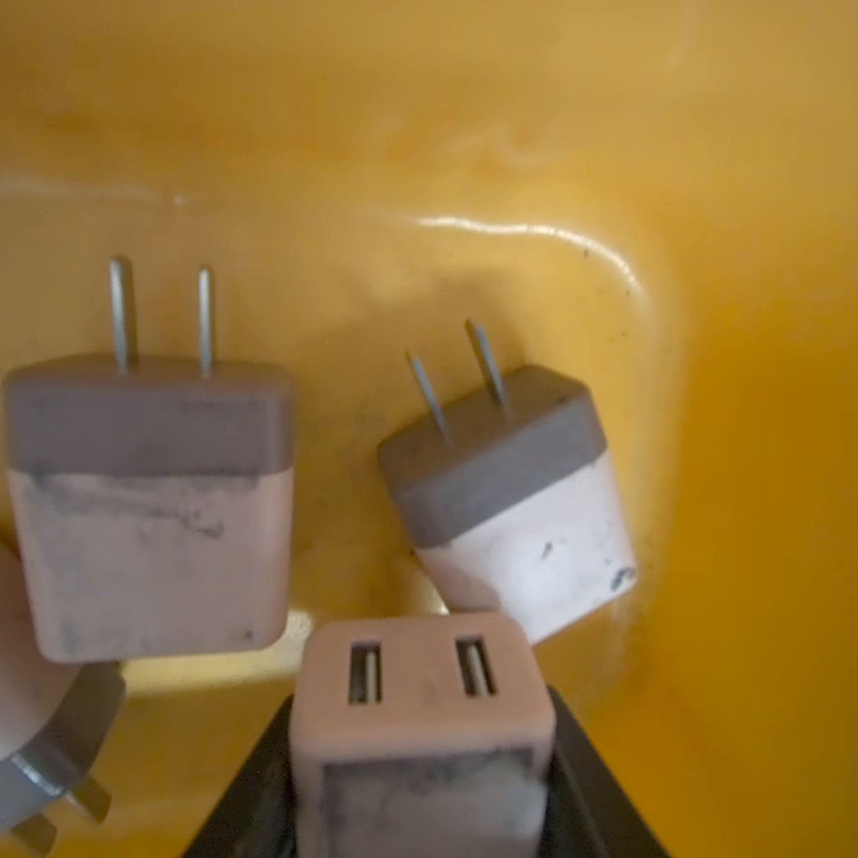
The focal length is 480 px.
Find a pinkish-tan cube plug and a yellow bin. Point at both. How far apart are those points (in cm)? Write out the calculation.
Pinkish-tan cube plug: pixel (425, 719), depth ≈ 6.7 cm
Yellow bin: pixel (634, 168), depth ≈ 8.3 cm
Gap across the image ≈ 8.9 cm
Depth gap = 8.3 - 6.7 = 1.6 cm
Distance = sqrt(gap across the image^2 + depth gap^2) = sqrt(8.9^2 + 1.6^2) = 9.0 cm
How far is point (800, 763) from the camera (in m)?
0.089
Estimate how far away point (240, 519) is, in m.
0.077
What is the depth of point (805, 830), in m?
0.087
